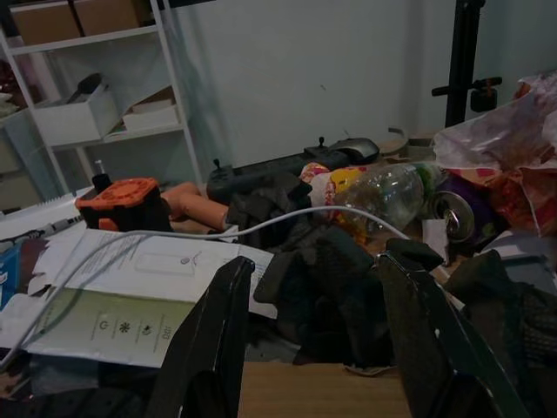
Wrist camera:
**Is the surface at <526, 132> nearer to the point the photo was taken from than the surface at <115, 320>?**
No

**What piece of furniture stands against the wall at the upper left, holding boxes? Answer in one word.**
Shelf

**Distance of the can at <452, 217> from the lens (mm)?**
356

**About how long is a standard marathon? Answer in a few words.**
About 42 kilometres

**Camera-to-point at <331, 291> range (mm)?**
223

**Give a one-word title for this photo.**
Clutter

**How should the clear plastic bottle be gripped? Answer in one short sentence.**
Grip it gently around its body so the thin plastic doesn't get crushed.

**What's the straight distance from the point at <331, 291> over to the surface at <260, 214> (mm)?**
150

